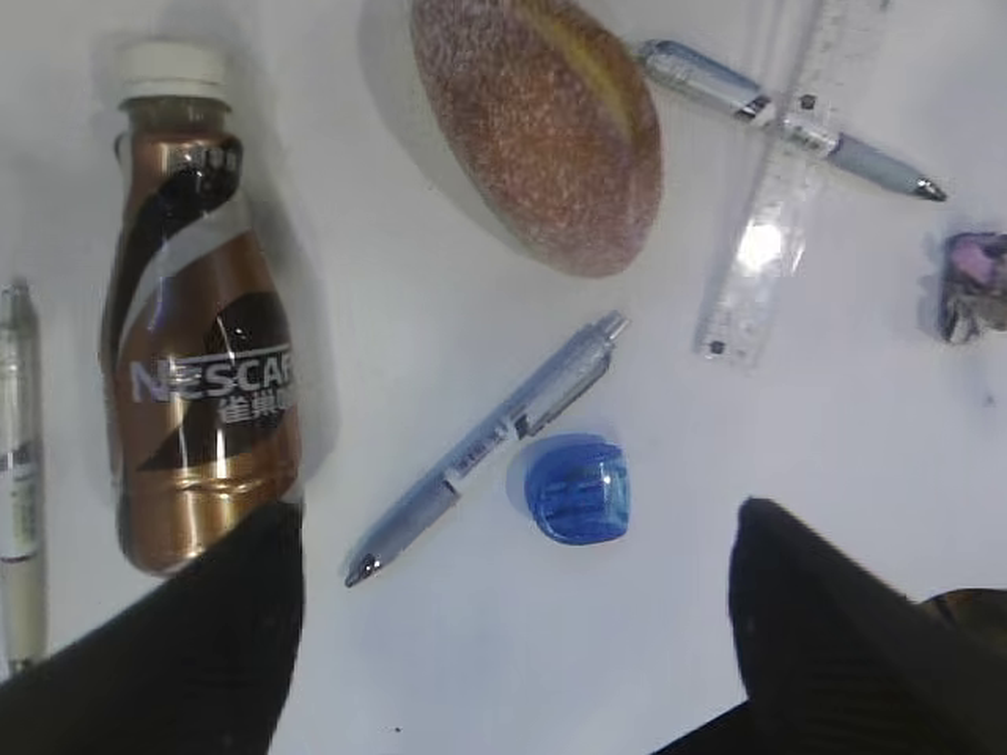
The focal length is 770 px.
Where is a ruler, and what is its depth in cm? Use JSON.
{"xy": [787, 189], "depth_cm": 30.2}
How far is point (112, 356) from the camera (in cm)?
23.0
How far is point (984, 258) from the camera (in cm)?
30.7
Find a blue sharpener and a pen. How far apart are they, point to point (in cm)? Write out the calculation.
Blue sharpener: at (575, 488), depth ≈ 29.2 cm
Pen: at (488, 447), depth ≈ 29.1 cm
Offset across the image ≈ 3.6 cm
Depth offset = 29.2 - 29.1 = 0.1 cm
Straight-line distance = √(offset across the image² + depth offset²) = √(3.6² + 0.1²) = 3.6 cm
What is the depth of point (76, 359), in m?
0.273
